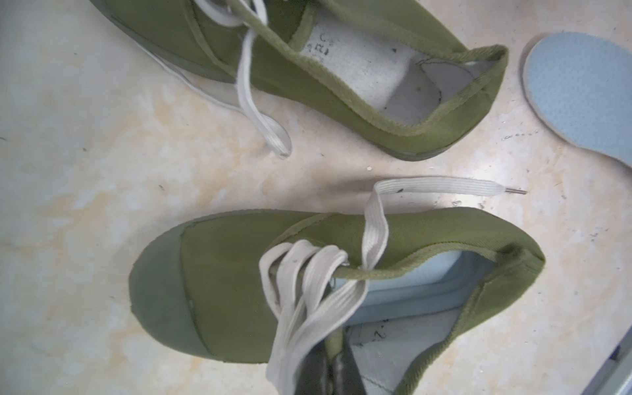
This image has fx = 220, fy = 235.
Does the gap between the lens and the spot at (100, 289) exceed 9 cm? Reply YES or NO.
YES.
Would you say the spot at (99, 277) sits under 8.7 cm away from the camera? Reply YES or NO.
NO.
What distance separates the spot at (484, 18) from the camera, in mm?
Estimated at 175 mm.
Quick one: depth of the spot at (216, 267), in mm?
Around 125 mm.
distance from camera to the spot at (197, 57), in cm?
13.0 cm.
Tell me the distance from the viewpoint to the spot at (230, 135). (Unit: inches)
Roughly 6.4 in from the viewpoint.
